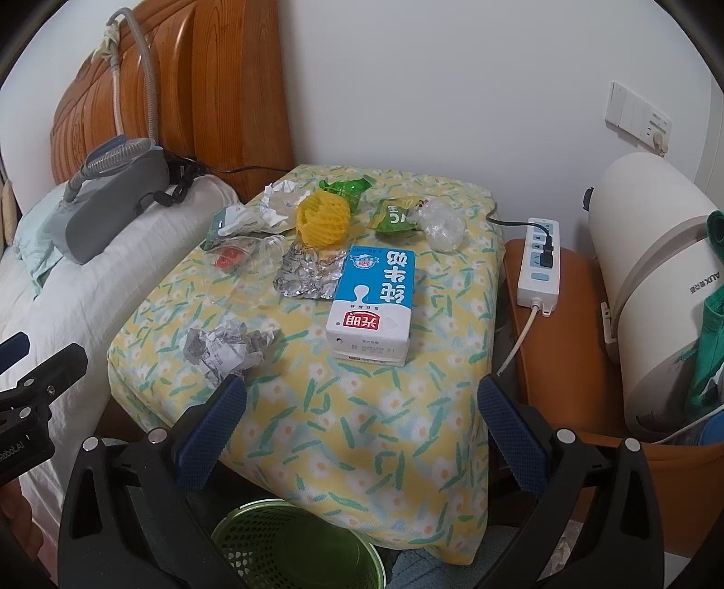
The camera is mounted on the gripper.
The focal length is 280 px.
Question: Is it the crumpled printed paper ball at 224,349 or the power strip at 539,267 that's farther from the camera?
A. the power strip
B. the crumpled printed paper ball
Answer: A

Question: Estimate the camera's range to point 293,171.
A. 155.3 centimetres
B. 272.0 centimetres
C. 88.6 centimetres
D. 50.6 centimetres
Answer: D

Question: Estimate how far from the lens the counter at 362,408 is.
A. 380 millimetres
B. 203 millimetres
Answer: B

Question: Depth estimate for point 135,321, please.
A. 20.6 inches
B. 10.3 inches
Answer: B

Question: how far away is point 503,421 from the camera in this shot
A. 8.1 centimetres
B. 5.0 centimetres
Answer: A

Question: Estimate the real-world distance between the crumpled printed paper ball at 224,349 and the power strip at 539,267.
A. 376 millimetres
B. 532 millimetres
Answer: A

